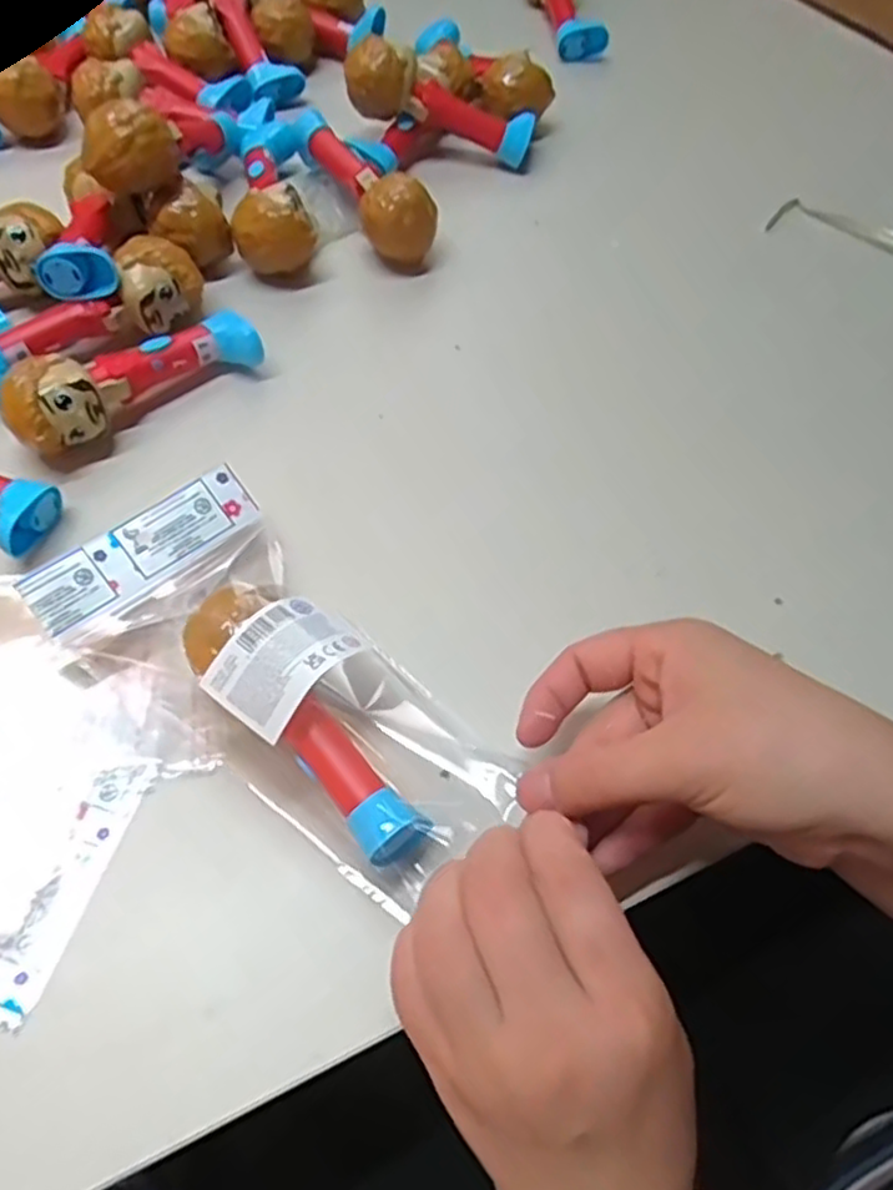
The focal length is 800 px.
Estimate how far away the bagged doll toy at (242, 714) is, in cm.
31.3
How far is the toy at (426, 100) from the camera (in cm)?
51.5
